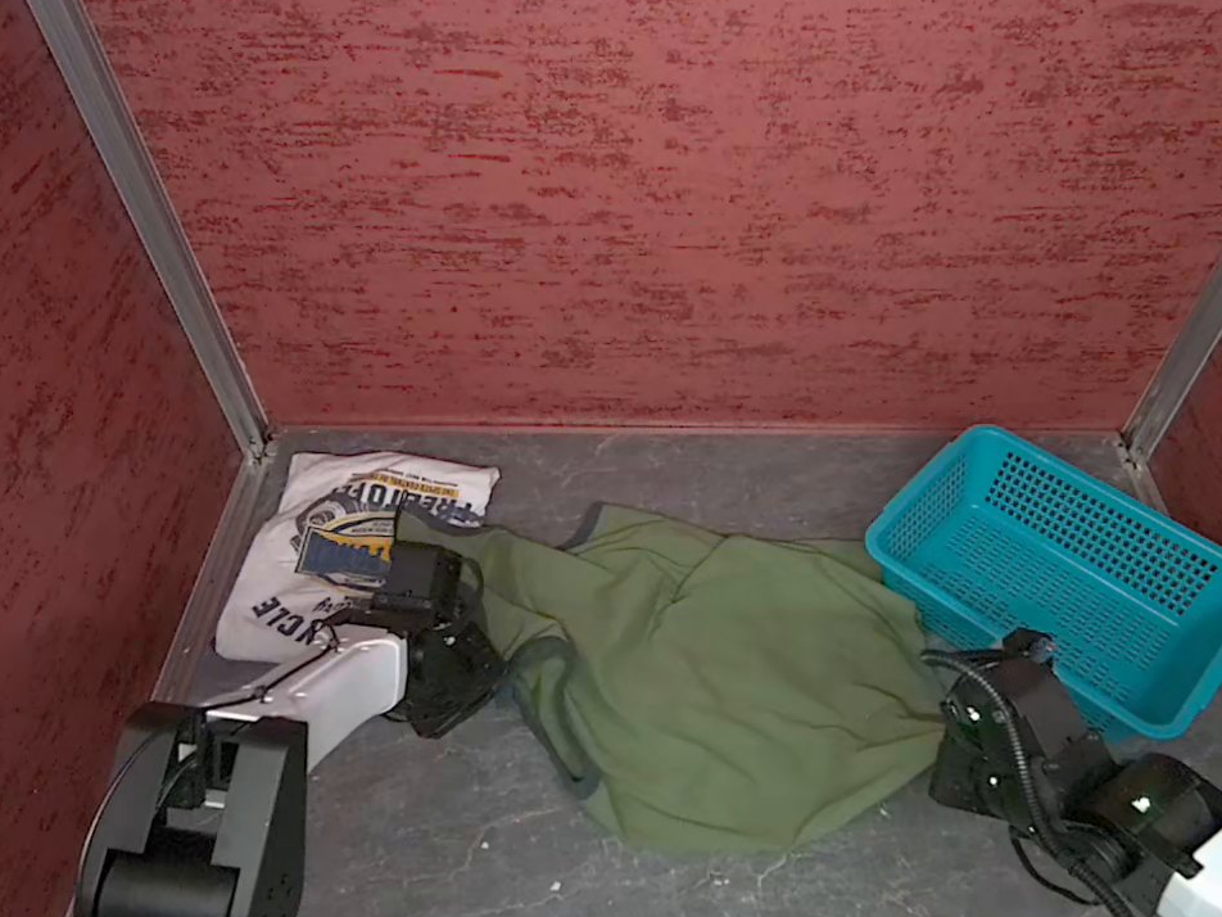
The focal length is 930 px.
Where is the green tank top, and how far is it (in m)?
(689, 690), 0.990 m
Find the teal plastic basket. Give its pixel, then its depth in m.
(1143, 611), 1.068 m
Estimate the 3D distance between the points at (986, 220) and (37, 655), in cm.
105.4
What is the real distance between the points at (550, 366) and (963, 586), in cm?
57.5
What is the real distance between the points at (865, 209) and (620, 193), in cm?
26.9
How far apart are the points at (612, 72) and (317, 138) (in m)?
0.313
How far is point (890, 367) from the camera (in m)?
1.188
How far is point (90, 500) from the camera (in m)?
0.918
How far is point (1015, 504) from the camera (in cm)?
111.8
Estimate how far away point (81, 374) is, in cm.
91.0
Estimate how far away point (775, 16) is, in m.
0.858
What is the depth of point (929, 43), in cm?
88.2
